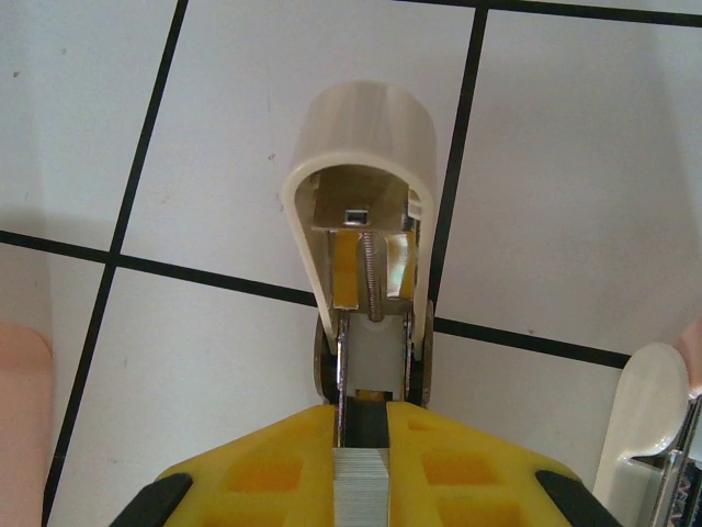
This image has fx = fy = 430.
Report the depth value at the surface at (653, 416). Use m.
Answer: 0.09 m, roughly.
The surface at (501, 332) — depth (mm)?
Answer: About 119 mm from the camera.
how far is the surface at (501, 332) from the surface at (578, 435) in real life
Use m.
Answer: Approximately 0.03 m.
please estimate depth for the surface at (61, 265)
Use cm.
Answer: 14 cm.
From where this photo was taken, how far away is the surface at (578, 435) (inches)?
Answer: Approximately 4 in.
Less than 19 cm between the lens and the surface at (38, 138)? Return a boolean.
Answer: True
